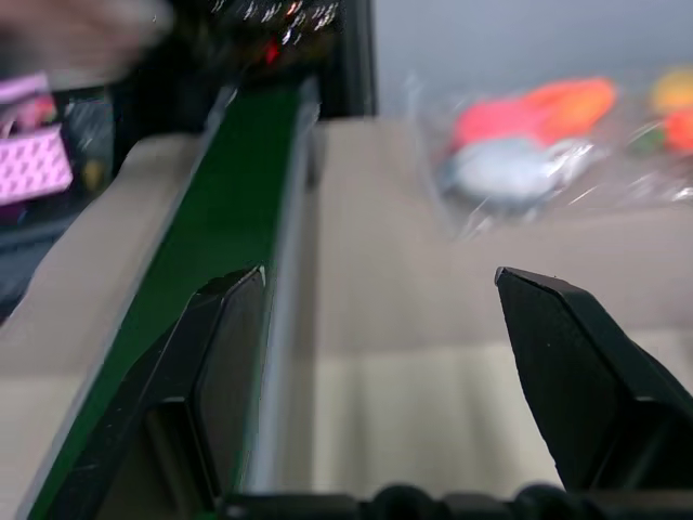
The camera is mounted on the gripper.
**I want to know how far the point at <431, 373> is from the point at <368, 464>.
1: 0.101 m
2: 0.066 m
3: 0.043 m
4: 0.029 m**
2

**The point at <406, 304> is it farther from camera than the point at <368, 464>?
1: No
2: Yes**
2

**Which of these is closer to the viewer: the point at <300, 116> or the point at <549, 445>?
1: the point at <300, 116>
2: the point at <549, 445>**
2

**camera to the point at <330, 478> distance pls
1: 0.120 m
2: 0.215 m**
2

